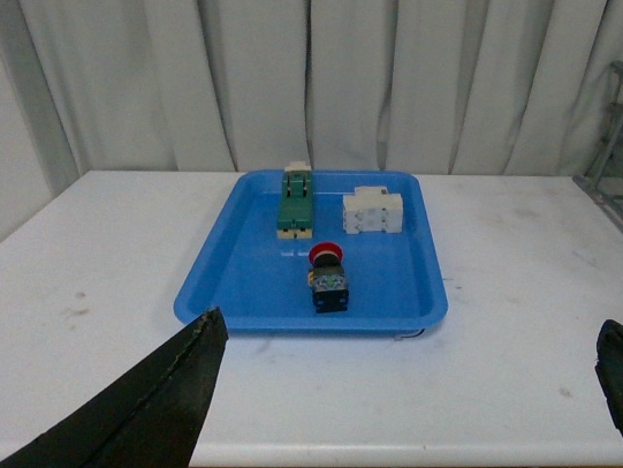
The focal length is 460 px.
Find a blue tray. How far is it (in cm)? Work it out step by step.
Position in the image: (243, 280)
Opposite edges: (203, 248), (436, 255)
Apparent span = √((436 - 203)² + (255 - 248)²) = 233 px
Actual span ≈ 26.1 cm
Distance = focal length · actual span / apparent span = 460 · 26.1 / 233 = 51.5 cm
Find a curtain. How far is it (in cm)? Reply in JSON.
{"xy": [271, 50], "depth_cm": 61.7}
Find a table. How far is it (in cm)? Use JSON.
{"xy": [537, 280], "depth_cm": 52.5}
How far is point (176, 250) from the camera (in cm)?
56.7
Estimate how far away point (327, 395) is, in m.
0.39
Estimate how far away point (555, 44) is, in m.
0.61
